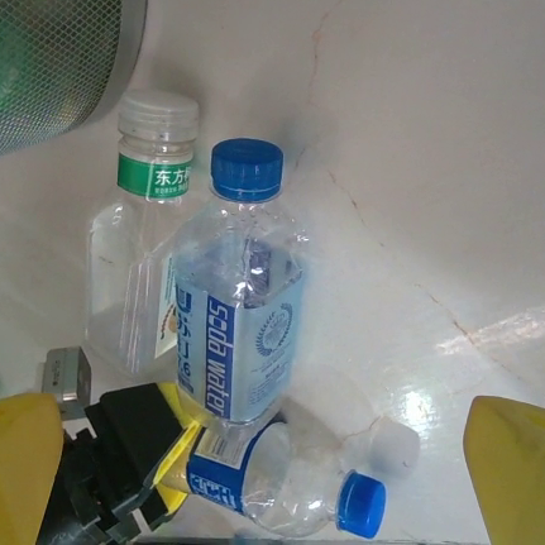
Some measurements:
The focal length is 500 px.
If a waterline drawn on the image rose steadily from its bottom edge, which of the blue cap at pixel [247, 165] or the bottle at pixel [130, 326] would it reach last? the blue cap
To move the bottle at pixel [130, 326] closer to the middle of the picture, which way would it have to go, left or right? right
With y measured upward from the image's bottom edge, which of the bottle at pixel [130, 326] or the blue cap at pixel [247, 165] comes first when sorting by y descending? the blue cap
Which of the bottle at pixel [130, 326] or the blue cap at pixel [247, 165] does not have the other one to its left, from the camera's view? the bottle
